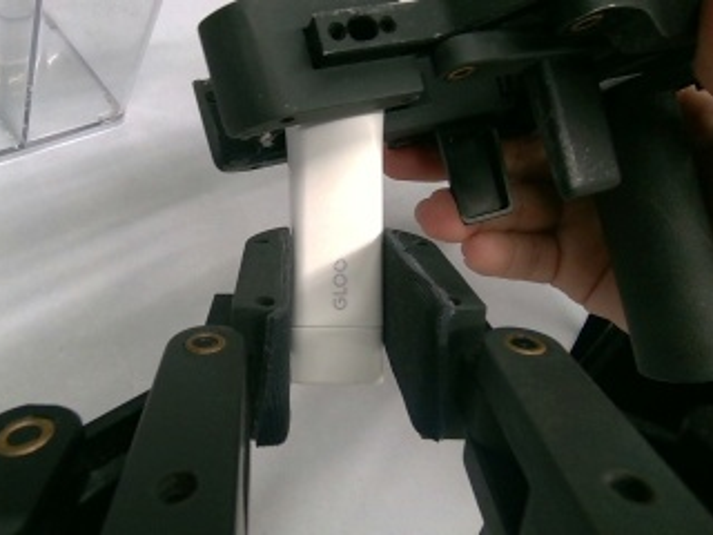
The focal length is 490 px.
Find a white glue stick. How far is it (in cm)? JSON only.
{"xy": [333, 150], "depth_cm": 9.6}
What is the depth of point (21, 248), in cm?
14.5
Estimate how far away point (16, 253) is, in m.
0.143
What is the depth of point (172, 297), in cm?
16.3
